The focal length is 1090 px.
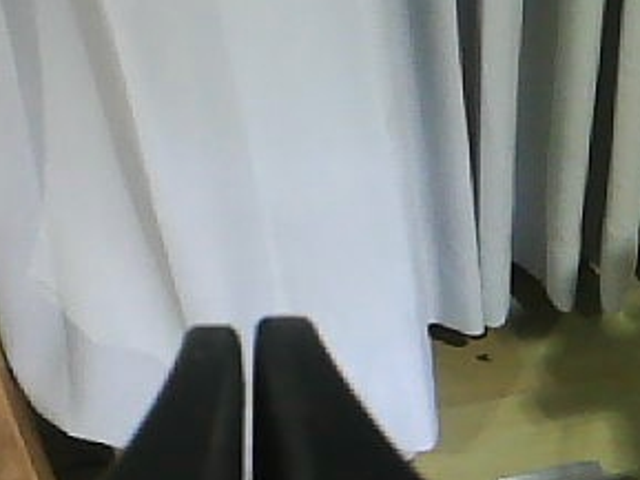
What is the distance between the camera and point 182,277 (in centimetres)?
97.9

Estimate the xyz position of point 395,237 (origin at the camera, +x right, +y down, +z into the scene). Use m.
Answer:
(0.072, -0.003, 1.055)

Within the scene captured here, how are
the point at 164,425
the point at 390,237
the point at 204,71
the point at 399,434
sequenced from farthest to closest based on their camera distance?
1. the point at 399,434
2. the point at 390,237
3. the point at 204,71
4. the point at 164,425

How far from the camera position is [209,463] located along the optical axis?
8.9cm

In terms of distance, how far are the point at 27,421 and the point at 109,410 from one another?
102 mm

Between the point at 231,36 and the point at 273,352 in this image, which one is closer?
the point at 273,352

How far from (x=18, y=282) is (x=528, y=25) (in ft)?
1.920

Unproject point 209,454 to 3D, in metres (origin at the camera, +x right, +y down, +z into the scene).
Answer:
(-0.009, 0.017, 0.090)

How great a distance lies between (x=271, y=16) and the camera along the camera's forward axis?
917mm

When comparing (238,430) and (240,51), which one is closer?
(238,430)

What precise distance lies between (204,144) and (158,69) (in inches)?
3.53

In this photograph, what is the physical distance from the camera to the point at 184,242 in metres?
0.965

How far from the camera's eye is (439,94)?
44.32 inches

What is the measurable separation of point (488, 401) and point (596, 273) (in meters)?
0.226

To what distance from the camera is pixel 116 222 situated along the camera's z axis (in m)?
0.975

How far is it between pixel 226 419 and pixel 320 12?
2.790ft

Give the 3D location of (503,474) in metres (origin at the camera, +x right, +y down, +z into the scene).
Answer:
(0.199, 0.254, 1.259)

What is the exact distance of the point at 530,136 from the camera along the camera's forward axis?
1.253 meters

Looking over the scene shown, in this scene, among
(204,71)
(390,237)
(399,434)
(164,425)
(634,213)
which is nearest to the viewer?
(164,425)

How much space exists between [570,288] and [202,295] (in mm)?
539

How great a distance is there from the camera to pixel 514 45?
43.89 inches

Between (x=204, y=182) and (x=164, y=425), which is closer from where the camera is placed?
(x=164, y=425)

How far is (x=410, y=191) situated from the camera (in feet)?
3.456
